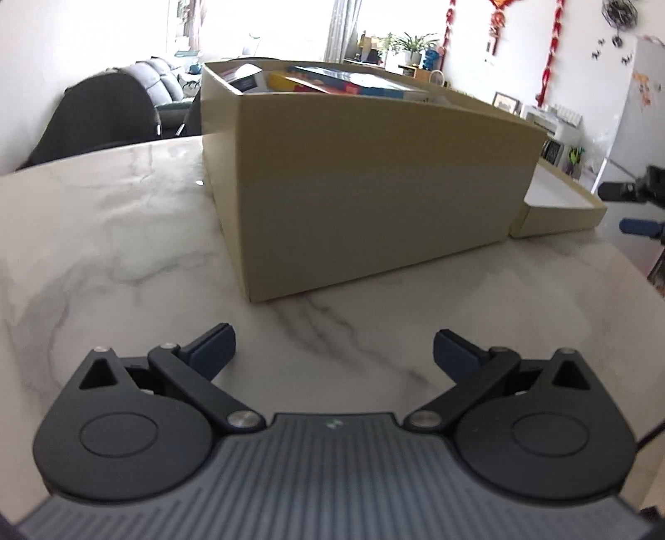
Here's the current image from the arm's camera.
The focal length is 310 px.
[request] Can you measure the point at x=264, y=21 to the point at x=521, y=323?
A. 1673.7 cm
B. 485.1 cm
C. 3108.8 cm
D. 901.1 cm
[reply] B
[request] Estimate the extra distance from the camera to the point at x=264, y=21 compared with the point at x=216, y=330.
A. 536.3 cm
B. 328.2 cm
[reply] B
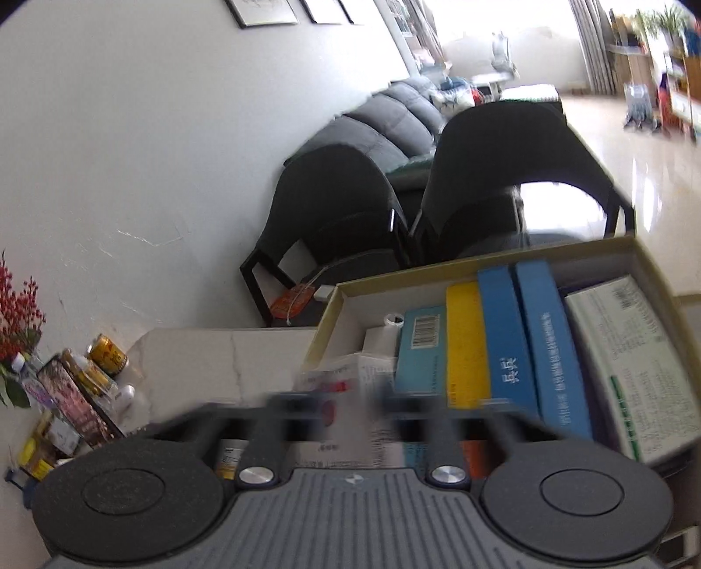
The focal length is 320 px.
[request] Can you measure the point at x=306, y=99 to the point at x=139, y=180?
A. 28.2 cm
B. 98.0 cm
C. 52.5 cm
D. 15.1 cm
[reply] B
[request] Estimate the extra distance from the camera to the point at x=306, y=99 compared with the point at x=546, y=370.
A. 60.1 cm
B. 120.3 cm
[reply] B
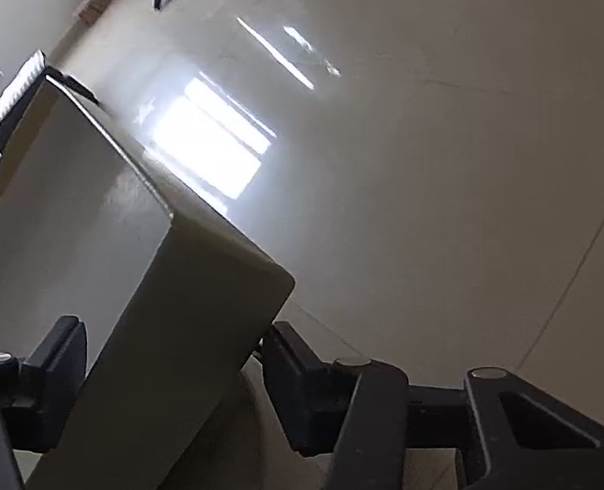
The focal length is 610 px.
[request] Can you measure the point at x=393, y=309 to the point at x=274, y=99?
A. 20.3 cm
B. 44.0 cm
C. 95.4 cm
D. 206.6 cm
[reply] C
